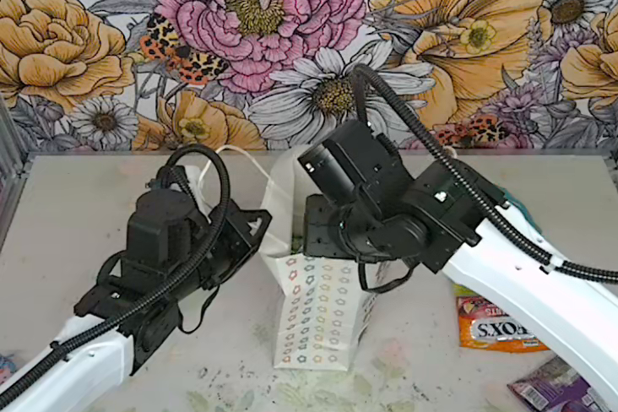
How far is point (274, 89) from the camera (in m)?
1.156
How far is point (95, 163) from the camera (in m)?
1.249
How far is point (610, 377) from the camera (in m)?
0.469
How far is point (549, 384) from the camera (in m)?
0.907
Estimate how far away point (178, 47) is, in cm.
109.2
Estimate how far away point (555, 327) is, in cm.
48.2
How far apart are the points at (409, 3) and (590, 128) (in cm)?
47.5
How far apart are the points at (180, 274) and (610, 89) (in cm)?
93.5
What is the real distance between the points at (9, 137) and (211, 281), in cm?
71.1
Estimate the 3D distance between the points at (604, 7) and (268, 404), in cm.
82.2
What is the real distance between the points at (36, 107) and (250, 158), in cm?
59.5
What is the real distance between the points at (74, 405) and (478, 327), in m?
0.640
